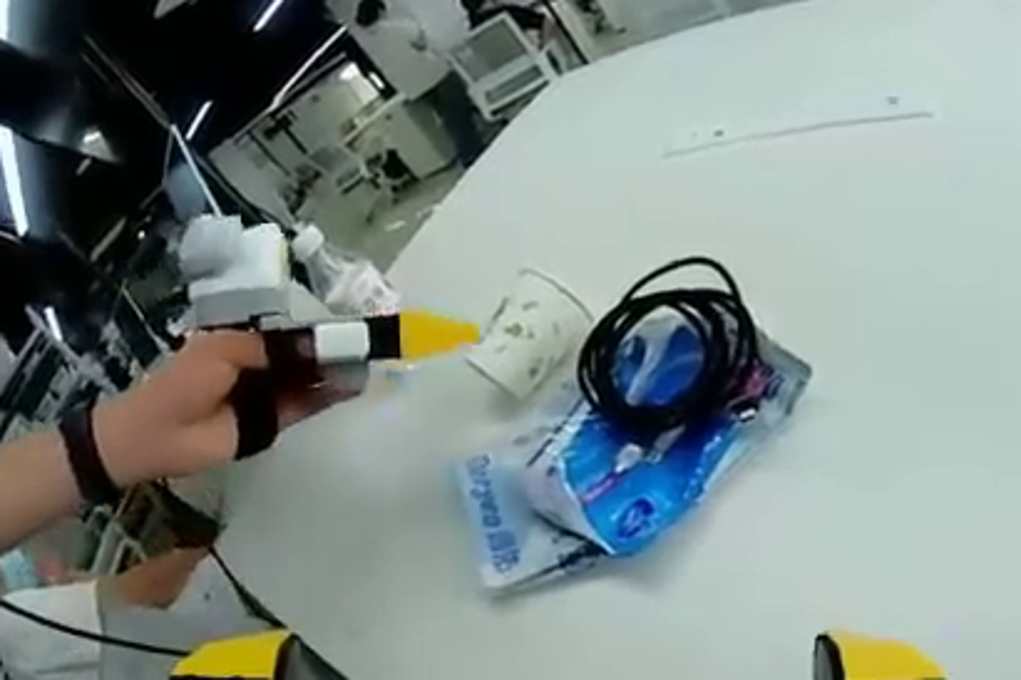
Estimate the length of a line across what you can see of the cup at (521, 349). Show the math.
Actual size ≈ 8.3 cm
Opposite edges: (497, 386), (563, 287)
Size in pixels = √((563 - 497)² + (386 - 287)²) = 119 px
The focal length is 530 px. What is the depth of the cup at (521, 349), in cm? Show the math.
Depth = focal length · actual size / size in pixels = 530 · 8.3 / 119 = 37.0 cm
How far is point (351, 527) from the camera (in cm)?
41.6
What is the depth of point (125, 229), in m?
3.707
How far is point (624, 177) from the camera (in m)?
0.539
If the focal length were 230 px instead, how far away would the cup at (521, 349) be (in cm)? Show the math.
Depth = focal length · actual size / size in pixels = 230 · 8.3 / 119 = 16.0 cm
